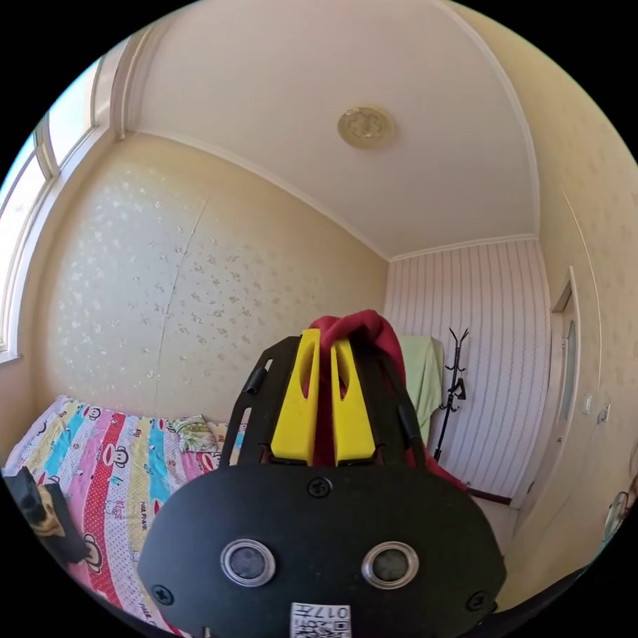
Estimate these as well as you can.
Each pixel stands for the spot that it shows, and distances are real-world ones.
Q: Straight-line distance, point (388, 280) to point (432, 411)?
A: Around 2276 mm.
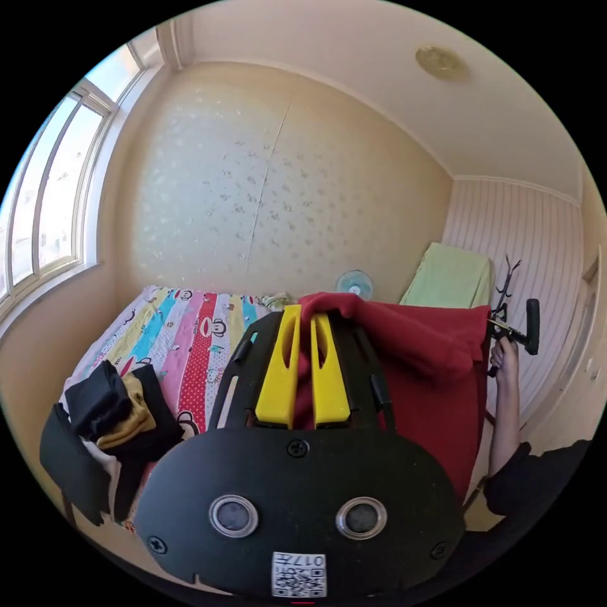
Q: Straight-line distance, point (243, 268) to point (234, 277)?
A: Around 123 mm.
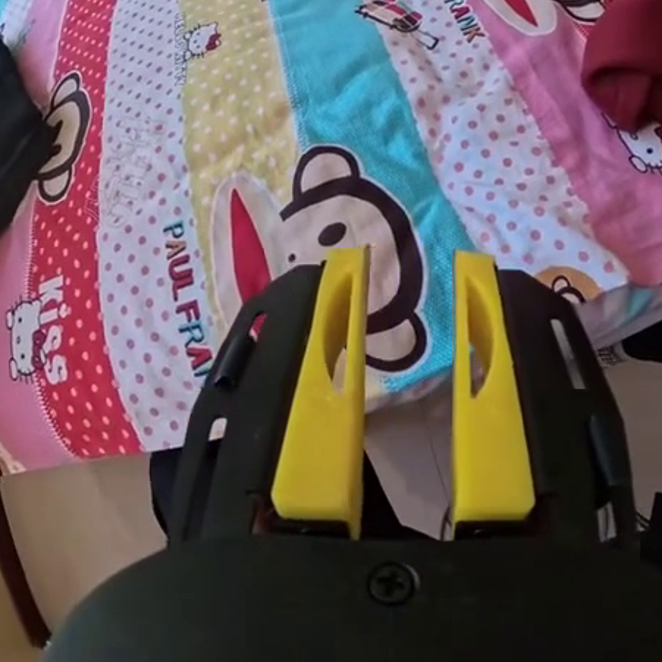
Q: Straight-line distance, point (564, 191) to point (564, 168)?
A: Around 28 mm.
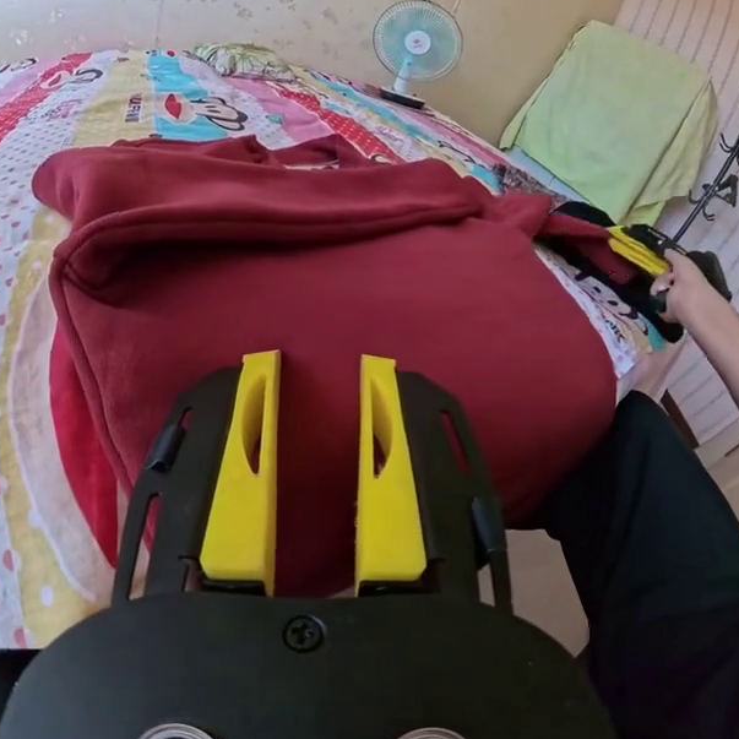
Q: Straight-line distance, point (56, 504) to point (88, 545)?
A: Around 24 mm.
